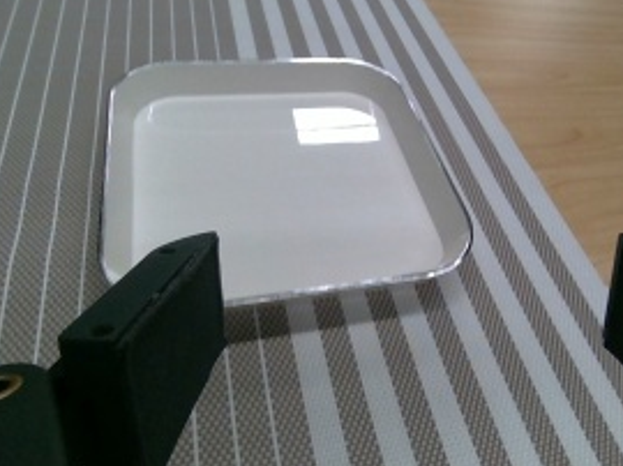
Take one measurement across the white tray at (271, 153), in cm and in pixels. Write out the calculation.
True size: about 15.7 cm
Edge pixels: (105, 186), (449, 179)
Size in pixels = sqrt((449 - 105)^2 + (186 - 179)^2) = 344 px
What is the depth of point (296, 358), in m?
0.190
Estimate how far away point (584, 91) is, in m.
0.350
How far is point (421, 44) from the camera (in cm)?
35.1
